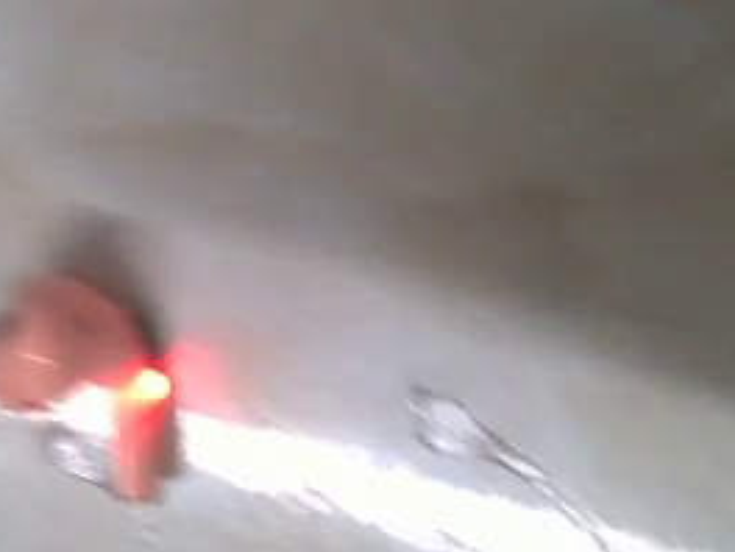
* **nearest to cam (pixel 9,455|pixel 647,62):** Pixel 647,62.
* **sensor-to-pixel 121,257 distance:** 0.135 m.
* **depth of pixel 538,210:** 0.122 m.
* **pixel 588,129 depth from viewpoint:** 0.118 m.
